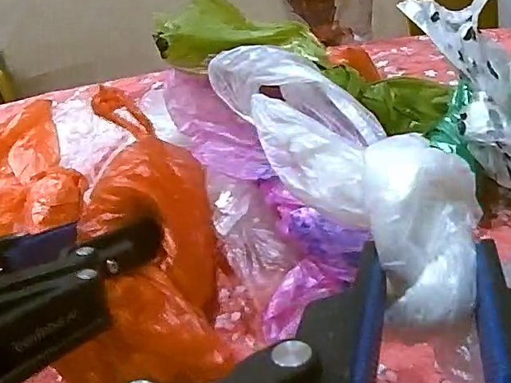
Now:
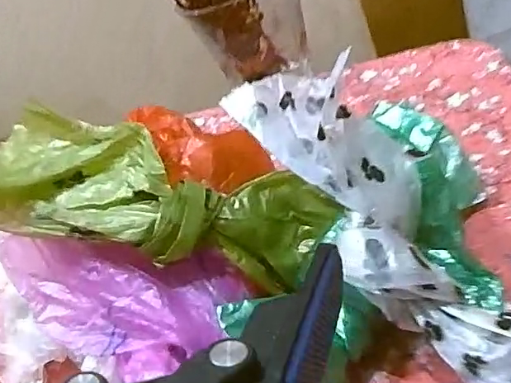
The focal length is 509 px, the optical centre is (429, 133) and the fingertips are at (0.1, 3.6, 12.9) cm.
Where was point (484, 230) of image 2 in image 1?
out of view
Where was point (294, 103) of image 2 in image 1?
[439, 20]
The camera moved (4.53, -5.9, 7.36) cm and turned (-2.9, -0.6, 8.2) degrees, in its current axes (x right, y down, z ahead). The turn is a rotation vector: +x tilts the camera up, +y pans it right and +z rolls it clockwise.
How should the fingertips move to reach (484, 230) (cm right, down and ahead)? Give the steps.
Same point in image 1: out of view, so can't triangulate
Estimated depth ≈ 21.6 cm
Right of the camera = (x - centre x) · depth / focal length = (484 - 429) · 21.6 / 509 = 2.3 cm
Down from the camera = (y - centre y) · depth / focal length = (230 - 133) · 21.6 / 509 = 4.1 cm
From the fingertips = (right, down, depth) - fingertips = (2.3, 4.1, 21.6) - (0.1, 3.6, 12.9) = (2.2, 0.5, 8.7) cm
If I closed now, would that point be between the fingertips? no
